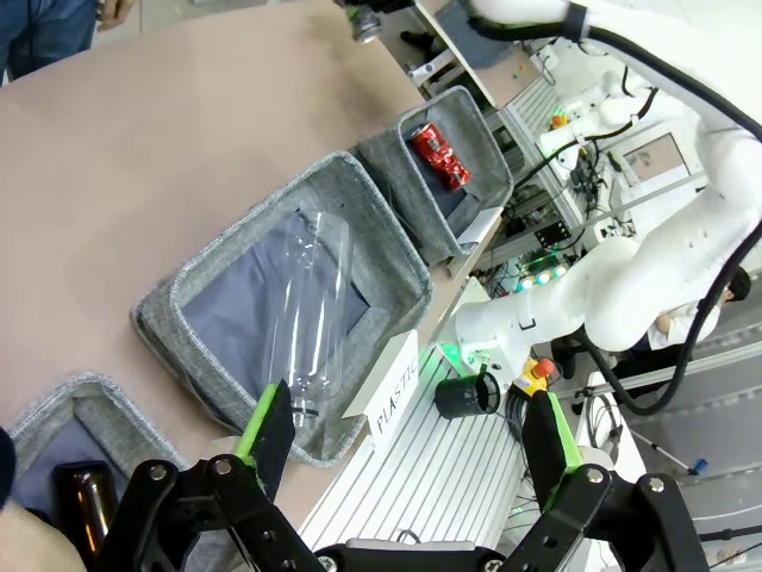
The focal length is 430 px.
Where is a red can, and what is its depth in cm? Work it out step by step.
Position in the image: (426, 140)
Endpoints: (418, 127), (461, 186)
Apparent size = sqrt((461 - 418)^2 + (186 - 127)^2) = 73 px
True size: about 13.2 cm
Distance = focal length * true size / apparent size = 430 * 13.2 / 73 = 77.8 cm
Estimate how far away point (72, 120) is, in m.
0.36
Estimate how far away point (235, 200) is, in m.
0.49
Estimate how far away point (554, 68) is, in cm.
244.4
